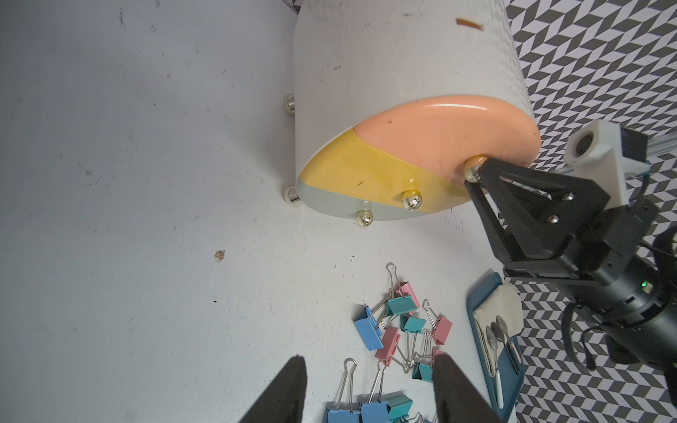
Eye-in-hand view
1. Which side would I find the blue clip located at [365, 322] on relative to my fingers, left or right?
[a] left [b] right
[b]
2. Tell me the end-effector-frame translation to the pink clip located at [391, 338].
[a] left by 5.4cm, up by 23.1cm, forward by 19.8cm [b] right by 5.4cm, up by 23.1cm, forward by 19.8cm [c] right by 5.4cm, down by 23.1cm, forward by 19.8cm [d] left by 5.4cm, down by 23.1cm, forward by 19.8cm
[c]
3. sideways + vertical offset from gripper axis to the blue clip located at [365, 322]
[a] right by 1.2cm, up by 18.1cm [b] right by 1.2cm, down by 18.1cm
[b]
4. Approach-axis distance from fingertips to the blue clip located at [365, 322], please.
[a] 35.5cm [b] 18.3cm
[b]
